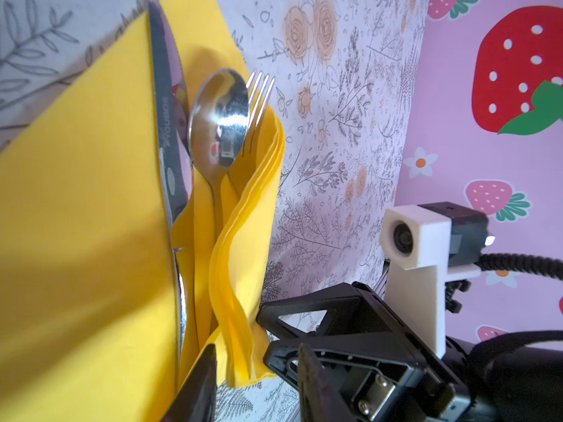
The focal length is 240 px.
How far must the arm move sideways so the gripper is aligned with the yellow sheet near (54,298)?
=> The left-right offset of the yellow sheet near (54,298) with respect to the end effector is 7cm left.
